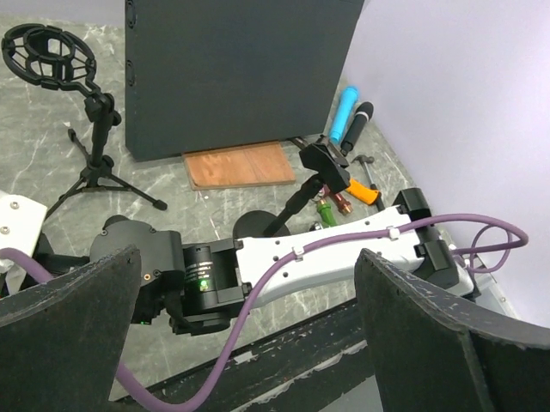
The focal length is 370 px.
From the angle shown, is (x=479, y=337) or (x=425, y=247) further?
(x=425, y=247)

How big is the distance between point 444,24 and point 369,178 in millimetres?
415

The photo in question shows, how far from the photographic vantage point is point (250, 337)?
1.813ft

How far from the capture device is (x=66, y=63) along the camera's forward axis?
1.382 feet

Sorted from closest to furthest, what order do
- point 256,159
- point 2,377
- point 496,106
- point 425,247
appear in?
point 2,377
point 425,247
point 256,159
point 496,106

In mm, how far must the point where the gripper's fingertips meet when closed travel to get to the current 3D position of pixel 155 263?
149

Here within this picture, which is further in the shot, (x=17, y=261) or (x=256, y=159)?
(x=256, y=159)

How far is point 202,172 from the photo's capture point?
66.1 centimetres

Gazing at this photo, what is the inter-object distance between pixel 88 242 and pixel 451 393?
0.53 meters

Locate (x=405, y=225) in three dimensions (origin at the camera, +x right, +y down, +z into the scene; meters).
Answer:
(0.127, 0.019, 0.368)

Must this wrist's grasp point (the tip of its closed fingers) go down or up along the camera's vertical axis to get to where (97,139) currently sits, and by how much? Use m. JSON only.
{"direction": "up", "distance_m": 0.103}

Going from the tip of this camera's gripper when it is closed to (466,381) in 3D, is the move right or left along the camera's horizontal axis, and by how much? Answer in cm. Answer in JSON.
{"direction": "right", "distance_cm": 4.7}

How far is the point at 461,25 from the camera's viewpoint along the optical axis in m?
0.87

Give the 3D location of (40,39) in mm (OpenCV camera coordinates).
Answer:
(-269, -192, 414)

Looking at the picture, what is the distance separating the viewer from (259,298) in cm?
35.4

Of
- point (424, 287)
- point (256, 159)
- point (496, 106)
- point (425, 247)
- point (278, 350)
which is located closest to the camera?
point (424, 287)

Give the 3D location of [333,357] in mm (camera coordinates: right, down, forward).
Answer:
(94, 243, 595)

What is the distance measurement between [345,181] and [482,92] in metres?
0.57

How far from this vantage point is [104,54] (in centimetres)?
72.0

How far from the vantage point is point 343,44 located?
2.413ft

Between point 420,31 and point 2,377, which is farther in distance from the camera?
point 420,31

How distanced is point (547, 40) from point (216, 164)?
70.0cm

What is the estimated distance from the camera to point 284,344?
0.57m

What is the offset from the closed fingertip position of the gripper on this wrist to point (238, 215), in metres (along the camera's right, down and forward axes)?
(-0.055, -0.001, 0.514)

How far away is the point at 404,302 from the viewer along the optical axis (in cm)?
9.9

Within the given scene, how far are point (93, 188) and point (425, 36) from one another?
0.86m

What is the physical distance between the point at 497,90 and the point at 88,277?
95.2cm
